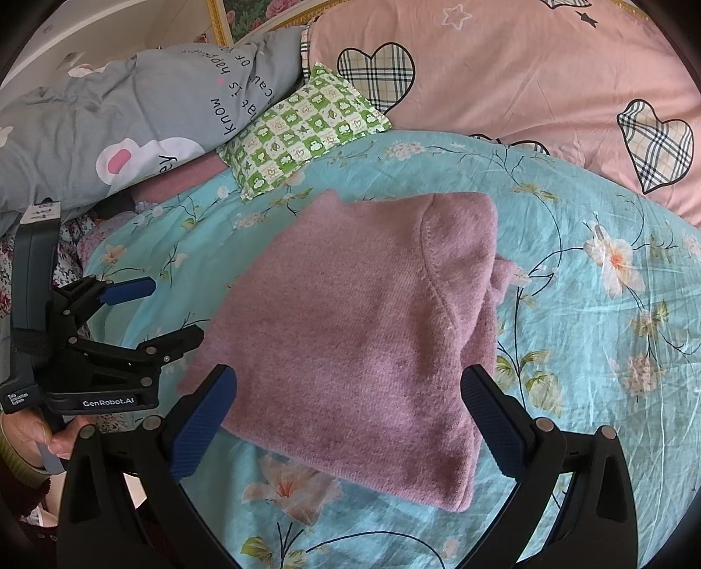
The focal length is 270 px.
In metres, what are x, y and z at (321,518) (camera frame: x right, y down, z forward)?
(-0.017, 0.150, 0.128)

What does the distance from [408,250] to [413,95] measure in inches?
16.96

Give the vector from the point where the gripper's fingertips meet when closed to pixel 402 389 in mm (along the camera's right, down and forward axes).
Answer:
(31, 22, 18)

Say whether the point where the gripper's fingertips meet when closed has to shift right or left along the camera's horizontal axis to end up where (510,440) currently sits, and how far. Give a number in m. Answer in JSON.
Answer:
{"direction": "right", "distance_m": 0.049}

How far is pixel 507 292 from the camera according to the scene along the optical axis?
0.232 m

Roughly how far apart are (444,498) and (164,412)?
0.844 feet

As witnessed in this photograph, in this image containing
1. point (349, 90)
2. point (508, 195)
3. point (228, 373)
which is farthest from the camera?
point (349, 90)

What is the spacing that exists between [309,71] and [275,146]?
0.255 metres

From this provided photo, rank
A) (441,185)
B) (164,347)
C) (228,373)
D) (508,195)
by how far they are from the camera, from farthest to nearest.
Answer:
(441,185)
(508,195)
(164,347)
(228,373)

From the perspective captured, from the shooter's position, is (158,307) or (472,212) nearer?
(472,212)

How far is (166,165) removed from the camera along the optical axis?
0.393 meters

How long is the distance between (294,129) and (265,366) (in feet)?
1.717

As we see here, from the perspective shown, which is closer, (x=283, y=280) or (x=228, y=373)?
(x=228, y=373)

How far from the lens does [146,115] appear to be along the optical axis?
31.7 centimetres

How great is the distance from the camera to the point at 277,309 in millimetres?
191

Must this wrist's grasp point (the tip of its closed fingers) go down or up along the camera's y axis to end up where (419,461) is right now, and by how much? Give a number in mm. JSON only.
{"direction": "down", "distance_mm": 61}

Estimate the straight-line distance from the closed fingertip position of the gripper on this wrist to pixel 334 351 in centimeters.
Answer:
3.5

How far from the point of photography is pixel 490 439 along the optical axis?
0.075m

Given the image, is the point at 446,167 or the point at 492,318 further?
the point at 446,167

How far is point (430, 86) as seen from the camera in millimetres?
398

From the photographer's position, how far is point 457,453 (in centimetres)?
11.8

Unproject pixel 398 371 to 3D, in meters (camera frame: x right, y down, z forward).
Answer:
(0.029, 0.048, 0.149)

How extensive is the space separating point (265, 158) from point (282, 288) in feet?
1.405

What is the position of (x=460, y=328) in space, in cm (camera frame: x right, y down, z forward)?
(7.1, 2.5, 15.8)

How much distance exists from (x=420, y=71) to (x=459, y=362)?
0.528 meters

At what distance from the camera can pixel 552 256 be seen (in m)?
0.244

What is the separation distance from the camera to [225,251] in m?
0.379
